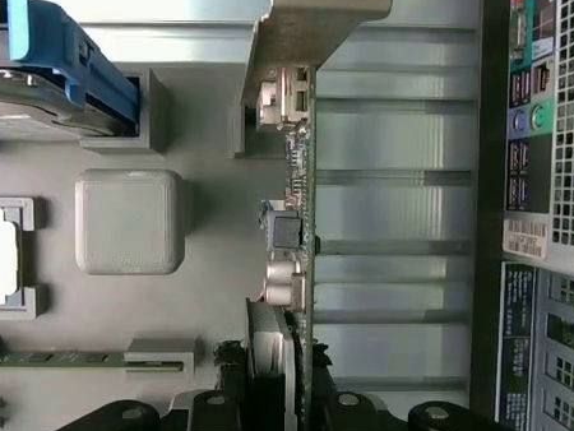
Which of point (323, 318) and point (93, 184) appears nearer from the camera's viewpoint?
point (93, 184)

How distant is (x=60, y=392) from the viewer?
26.8 centimetres

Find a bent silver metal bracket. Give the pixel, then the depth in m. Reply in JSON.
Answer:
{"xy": [310, 13], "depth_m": 0.099}

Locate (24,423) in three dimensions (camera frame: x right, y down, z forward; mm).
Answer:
(-147, 117, 268)

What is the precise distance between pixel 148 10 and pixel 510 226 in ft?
0.74

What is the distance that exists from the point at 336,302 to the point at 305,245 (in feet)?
0.53

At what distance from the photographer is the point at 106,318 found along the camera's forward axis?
270mm

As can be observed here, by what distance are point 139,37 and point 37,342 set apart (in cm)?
17.8

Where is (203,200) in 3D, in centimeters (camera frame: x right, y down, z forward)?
(-4.6, -0.8, 27.3)

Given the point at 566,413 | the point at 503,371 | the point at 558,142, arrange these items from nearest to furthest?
1. the point at 558,142
2. the point at 566,413
3. the point at 503,371

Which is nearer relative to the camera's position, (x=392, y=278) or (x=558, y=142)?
(x=558, y=142)

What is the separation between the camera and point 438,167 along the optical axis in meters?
0.29

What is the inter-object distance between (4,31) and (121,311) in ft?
0.61

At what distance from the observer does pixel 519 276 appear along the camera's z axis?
28.0cm

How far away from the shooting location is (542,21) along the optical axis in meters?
0.24

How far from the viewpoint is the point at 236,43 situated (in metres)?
0.28

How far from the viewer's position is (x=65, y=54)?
12.5 cm

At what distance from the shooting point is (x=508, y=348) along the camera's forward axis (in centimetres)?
28.2
